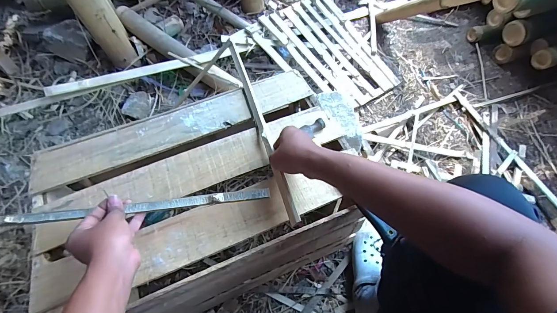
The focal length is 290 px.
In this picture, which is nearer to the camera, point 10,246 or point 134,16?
point 10,246

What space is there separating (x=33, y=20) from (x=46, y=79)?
296 millimetres

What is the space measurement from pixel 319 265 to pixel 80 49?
109.0cm

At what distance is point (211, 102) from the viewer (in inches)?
25.89

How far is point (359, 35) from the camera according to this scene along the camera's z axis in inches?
45.57

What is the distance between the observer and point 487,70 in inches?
44.41

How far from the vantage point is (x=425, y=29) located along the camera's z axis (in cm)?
124.5

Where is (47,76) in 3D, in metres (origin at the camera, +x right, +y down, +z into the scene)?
(-0.836, -0.292, 1.078)

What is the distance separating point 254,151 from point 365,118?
0.597 meters

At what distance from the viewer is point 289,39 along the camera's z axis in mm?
1082

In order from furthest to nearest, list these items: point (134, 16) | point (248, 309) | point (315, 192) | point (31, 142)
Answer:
point (134, 16), point (31, 142), point (248, 309), point (315, 192)

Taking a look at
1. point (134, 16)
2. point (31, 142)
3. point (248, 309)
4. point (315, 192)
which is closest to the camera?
point (315, 192)

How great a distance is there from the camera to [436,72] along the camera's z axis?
1.126 metres

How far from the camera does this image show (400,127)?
3.209 feet

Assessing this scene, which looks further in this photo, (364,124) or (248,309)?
(364,124)

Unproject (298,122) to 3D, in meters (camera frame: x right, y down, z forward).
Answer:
(0.044, -0.072, 0.608)

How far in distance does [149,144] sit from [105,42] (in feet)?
1.916

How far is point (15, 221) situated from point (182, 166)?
262 mm

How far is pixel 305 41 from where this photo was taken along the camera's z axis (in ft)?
3.605

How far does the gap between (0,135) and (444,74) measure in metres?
1.581

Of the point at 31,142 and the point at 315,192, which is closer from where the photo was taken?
the point at 315,192

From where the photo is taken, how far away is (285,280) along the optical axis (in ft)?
2.582

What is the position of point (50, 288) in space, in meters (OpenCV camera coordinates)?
(-0.364, 0.212, 0.480)
